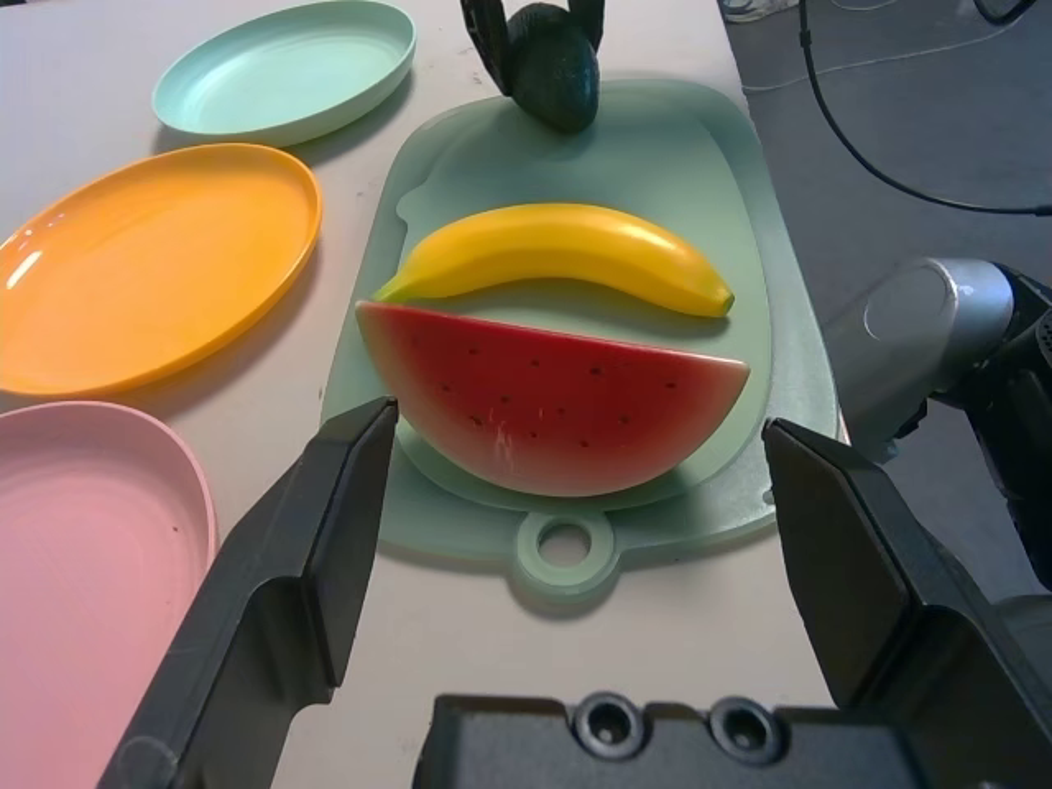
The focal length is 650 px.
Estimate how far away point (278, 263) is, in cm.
36.0
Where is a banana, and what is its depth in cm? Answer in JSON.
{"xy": [597, 245], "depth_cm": 29.8}
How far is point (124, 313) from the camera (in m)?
0.357
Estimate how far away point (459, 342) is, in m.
0.214
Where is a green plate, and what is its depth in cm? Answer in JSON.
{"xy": [298, 73], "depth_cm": 50.5}
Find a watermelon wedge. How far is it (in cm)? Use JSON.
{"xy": [543, 411], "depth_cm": 21.6}
